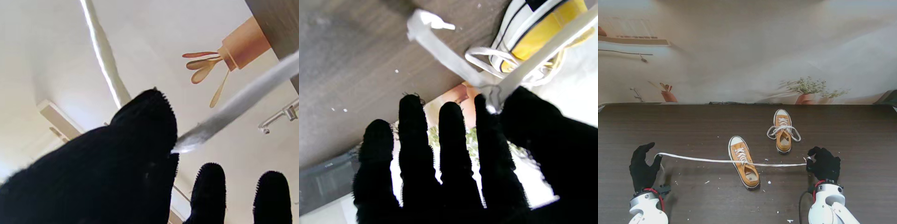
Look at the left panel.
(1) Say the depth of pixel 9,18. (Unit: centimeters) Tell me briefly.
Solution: 41.0 cm or so.
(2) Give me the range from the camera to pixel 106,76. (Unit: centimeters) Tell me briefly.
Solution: About 44.3 cm.
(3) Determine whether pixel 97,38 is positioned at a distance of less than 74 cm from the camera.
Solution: yes
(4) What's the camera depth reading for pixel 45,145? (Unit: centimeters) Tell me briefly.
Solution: I'd say 49.5 cm.
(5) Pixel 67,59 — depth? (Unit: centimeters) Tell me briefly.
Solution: About 43.2 cm.
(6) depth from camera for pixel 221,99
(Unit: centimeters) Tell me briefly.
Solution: Its depth is about 46.3 cm.
